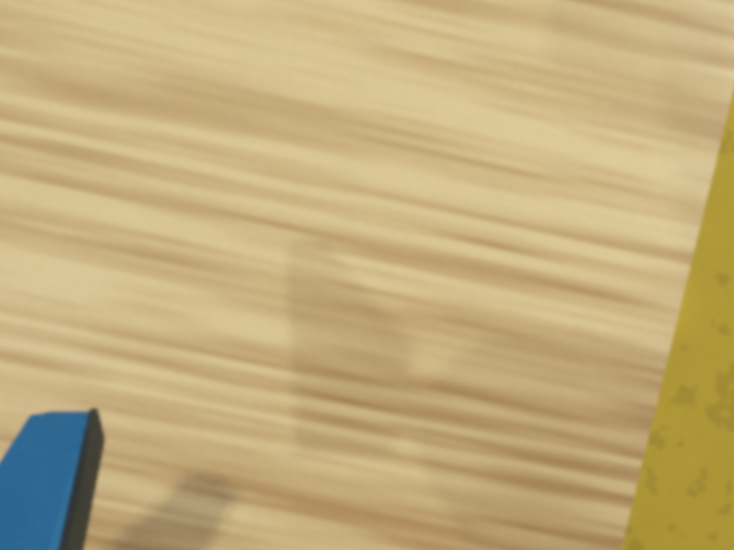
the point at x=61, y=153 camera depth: 0.205 meters
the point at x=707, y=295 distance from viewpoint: 0.219 meters
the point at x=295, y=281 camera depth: 0.211 meters
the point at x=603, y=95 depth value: 0.214 meters
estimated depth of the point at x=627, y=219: 0.216 meters
